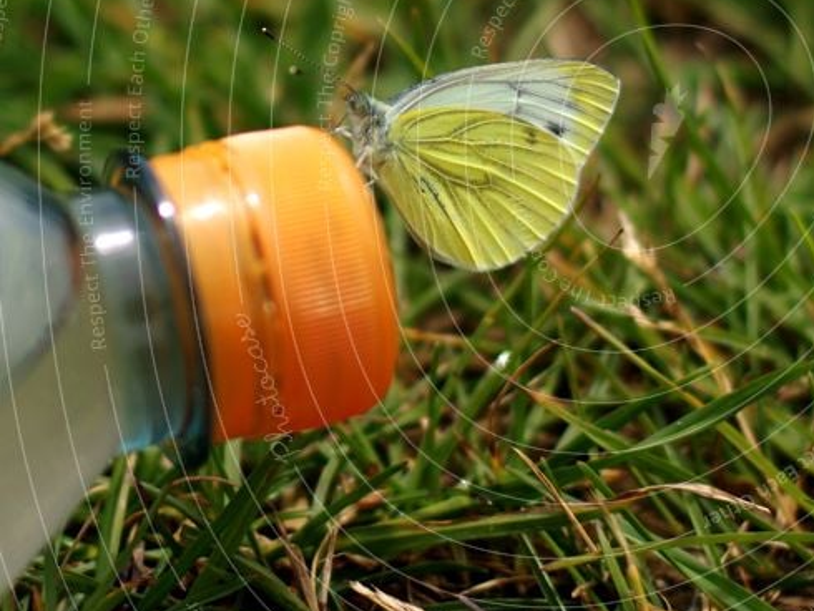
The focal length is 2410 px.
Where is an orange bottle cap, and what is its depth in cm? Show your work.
Location: (284, 279)
Endpoints: (251, 136), (318, 425)
Apparent size = √((318 - 251)² + (425 - 136)²) = 297 px
Physical size ≈ 2.7 cm
Depth = focal length × physical size / apparent size = 2410 × 2.7 / 297 = 21.9 cm
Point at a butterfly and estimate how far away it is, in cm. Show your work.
Location: (484, 153)
Endpoints: (371, 180), (607, 120)
Apparent size = √((607 - 371)² + (180 - 120)²) = 244 px
Physical size ≈ 2.6 cm
Depth = focal length × physical size / apparent size = 2410 × 2.6 / 244 = 25.7 cm
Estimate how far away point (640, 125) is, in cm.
28.8
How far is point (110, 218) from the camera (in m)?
0.231
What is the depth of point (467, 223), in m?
0.261
